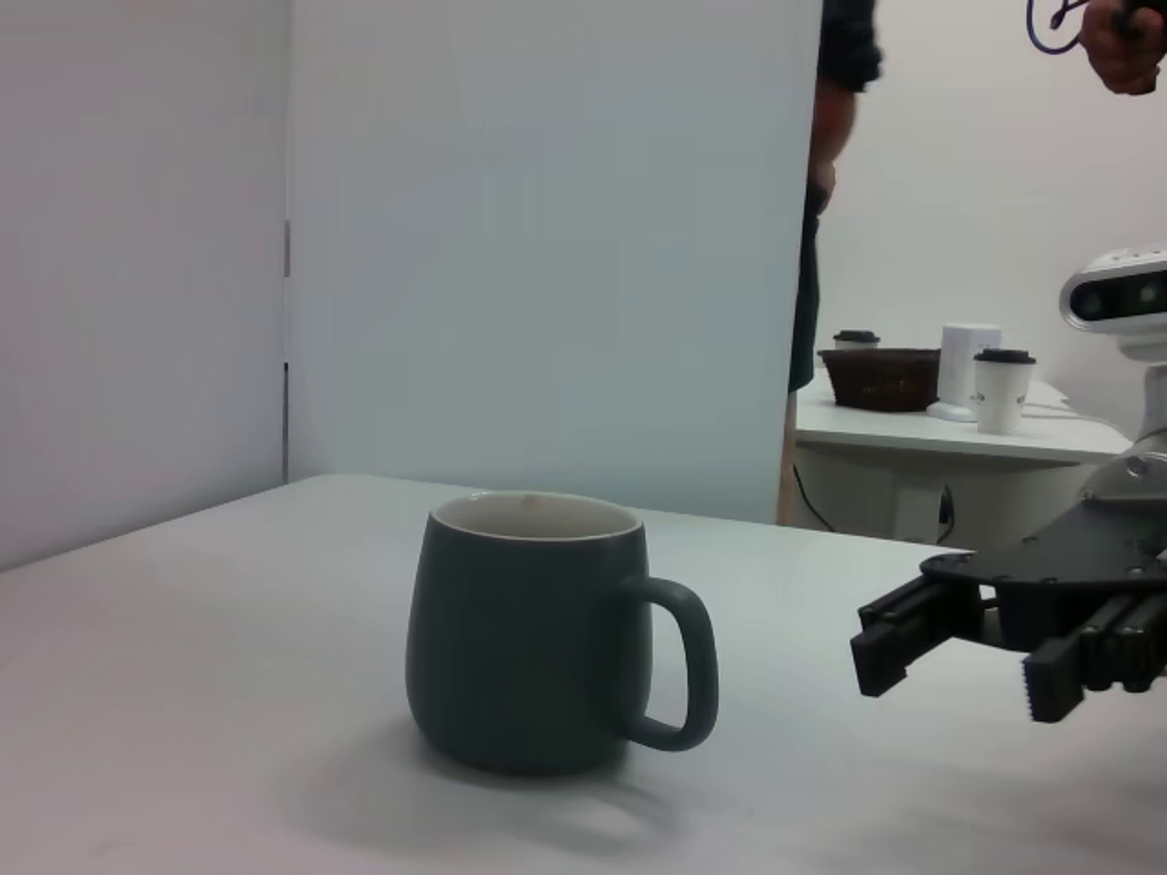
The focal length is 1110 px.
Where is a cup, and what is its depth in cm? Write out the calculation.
Pixel: (529, 660)
Opposite edges: (409, 633), (712, 633)
Span in the image = 712 − 409 = 303 px
Actual span ≈ 11.5 cm
Distance = focal length × actual span / span in the image = 1110 × 11.5 / 303 = 42.1 cm
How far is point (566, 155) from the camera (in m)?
0.800
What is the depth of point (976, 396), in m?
2.172
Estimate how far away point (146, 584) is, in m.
0.599
